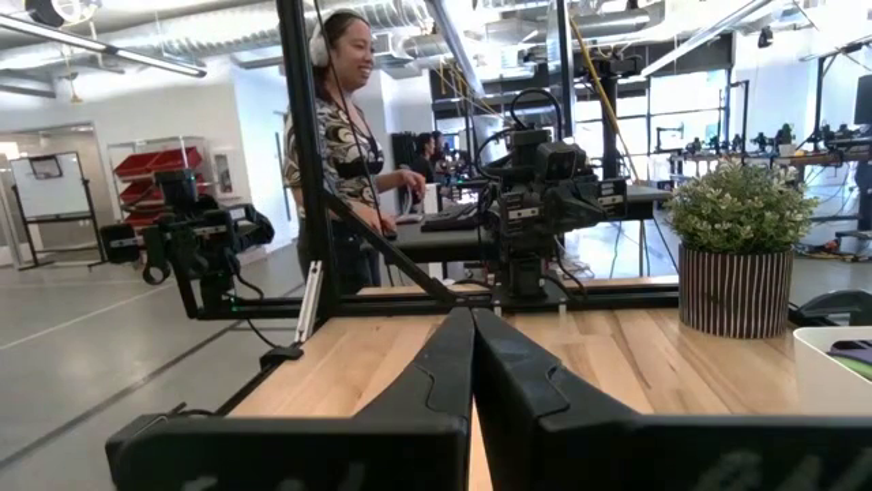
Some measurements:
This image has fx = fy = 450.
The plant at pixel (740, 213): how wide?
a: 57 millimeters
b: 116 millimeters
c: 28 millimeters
b

